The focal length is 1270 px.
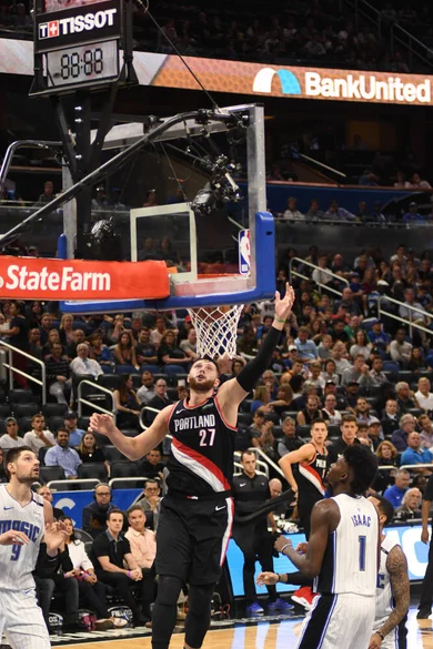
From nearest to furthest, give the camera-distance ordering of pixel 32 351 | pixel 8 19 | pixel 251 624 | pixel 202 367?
pixel 202 367
pixel 251 624
pixel 32 351
pixel 8 19

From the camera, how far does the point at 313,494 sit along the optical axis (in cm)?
1194

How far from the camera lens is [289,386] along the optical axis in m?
18.0

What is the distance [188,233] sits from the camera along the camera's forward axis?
32.9ft

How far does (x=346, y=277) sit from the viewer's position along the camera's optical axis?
962 inches

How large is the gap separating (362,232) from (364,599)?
2055 cm

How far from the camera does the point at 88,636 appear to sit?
12.3 meters

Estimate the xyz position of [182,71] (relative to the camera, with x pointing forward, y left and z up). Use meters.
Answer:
(24.09, 0.64, 4.79)

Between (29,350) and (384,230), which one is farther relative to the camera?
(384,230)

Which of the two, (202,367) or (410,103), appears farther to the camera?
(410,103)

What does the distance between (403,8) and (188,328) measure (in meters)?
16.8

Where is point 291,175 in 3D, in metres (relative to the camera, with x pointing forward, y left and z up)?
(28.30, -1.67, 3.31)

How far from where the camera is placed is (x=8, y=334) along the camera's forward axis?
17625 mm

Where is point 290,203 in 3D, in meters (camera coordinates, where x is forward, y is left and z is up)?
(25.80, -1.50, 2.45)

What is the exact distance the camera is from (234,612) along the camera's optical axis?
13.7 metres

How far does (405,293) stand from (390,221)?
3.89 metres

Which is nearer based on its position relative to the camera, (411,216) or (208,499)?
(208,499)

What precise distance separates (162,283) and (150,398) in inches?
301

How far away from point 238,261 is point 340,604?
3.67 meters

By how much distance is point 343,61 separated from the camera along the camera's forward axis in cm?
2762

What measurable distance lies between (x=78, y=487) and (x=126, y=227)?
17.5 ft

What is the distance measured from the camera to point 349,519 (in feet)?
21.6

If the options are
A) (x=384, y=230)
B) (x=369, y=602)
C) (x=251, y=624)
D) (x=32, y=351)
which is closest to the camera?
(x=369, y=602)
